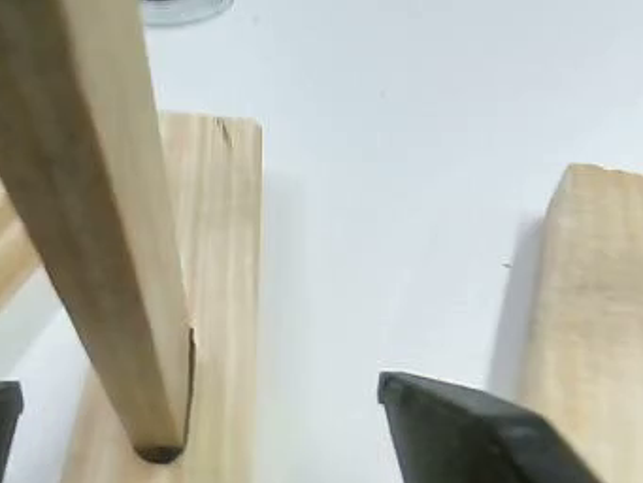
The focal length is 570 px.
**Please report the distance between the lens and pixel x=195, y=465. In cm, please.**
Estimated at 9.8 cm.

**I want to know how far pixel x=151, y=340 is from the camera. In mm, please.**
Maybe 72 mm.

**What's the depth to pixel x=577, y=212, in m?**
0.159 m, roughly.

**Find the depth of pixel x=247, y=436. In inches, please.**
About 4.1 in from the camera.

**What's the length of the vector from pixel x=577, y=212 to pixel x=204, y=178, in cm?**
9.6 cm

